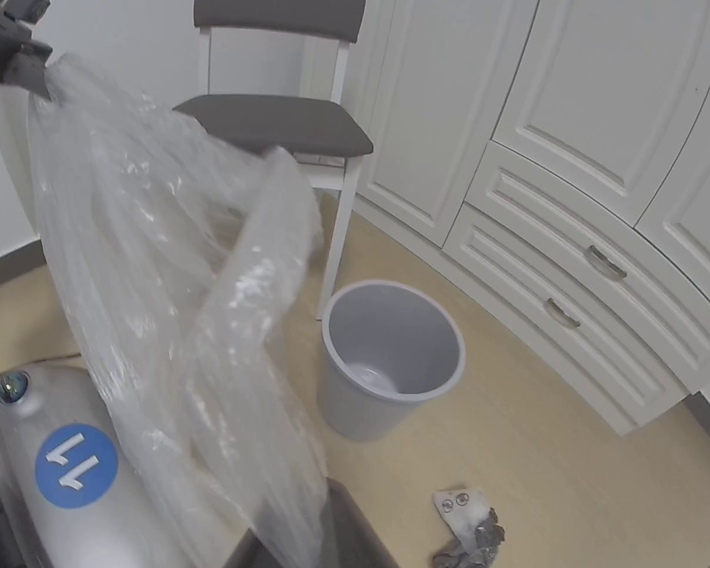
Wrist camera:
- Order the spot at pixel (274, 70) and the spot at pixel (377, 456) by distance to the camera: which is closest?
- the spot at pixel (377, 456)
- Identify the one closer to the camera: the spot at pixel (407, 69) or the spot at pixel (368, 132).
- the spot at pixel (407, 69)
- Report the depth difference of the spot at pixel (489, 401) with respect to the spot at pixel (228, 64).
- approx. -33.9 centimeters
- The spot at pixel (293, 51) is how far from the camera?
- approx. 116.3 centimeters
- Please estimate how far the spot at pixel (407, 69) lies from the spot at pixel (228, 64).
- approx. 73.1 centimeters
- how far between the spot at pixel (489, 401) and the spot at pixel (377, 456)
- approx. 33.0 centimeters
